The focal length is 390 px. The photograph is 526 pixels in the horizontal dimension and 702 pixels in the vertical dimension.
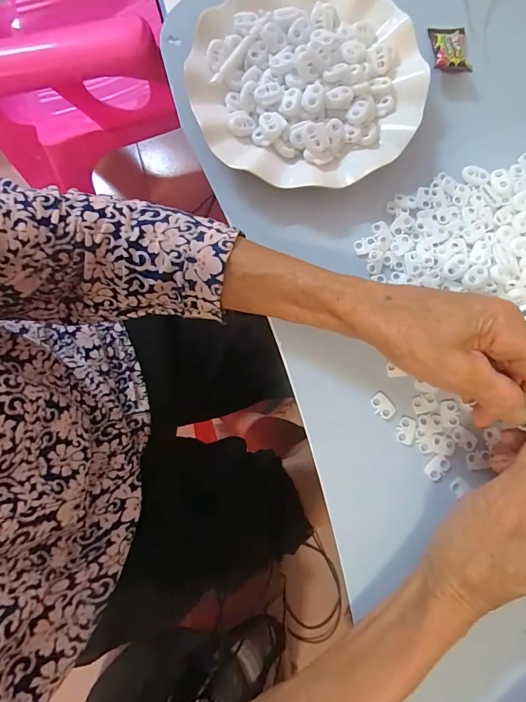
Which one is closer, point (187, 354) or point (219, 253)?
point (219, 253)

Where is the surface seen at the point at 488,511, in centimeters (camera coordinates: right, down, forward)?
(12.6, 8.6, 21.8)

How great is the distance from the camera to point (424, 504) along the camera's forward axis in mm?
279

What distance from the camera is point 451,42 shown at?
0.29 metres

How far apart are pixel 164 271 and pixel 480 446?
253 millimetres

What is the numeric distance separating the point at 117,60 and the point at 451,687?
68.0 centimetres

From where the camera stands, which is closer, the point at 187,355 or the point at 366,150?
the point at 366,150

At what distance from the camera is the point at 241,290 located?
0.859ft

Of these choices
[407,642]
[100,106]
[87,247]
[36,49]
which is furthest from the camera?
[100,106]

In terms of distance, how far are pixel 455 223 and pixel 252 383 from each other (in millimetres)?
350

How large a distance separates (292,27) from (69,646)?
47.4cm

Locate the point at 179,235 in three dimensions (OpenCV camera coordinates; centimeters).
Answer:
(-5.4, -8.1, 26.4)

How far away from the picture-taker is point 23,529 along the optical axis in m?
0.27

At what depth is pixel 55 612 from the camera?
31.1cm

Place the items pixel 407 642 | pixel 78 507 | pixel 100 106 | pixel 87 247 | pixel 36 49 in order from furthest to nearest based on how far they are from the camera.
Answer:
pixel 100 106 > pixel 36 49 > pixel 78 507 > pixel 87 247 > pixel 407 642

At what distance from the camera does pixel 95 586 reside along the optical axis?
1.098ft

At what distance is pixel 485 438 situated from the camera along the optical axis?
279 millimetres

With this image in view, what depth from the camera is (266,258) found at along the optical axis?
0.26 m

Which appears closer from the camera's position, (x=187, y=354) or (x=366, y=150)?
(x=366, y=150)

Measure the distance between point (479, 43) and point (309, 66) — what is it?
16.7 cm

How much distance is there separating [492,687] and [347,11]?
1.631 ft

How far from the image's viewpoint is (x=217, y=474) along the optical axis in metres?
0.54

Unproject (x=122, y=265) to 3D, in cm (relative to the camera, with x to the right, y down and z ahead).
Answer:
(-9.3, -6.2, 27.4)
